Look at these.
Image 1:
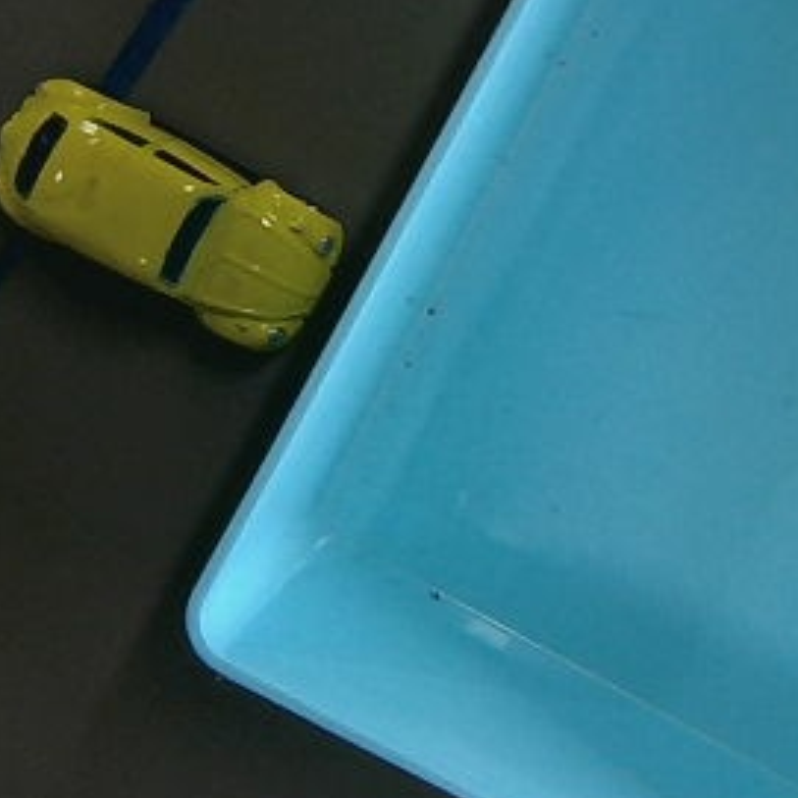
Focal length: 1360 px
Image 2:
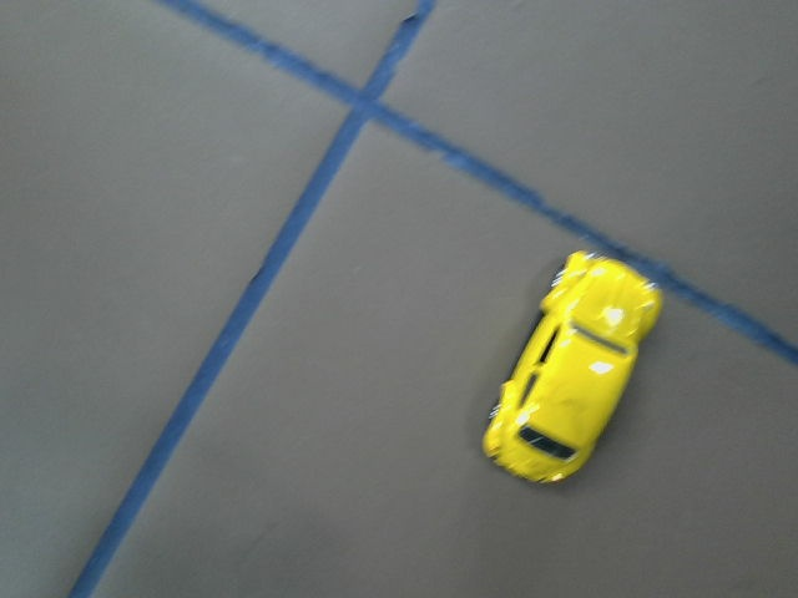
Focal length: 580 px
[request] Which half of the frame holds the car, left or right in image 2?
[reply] right
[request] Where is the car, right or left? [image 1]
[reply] left
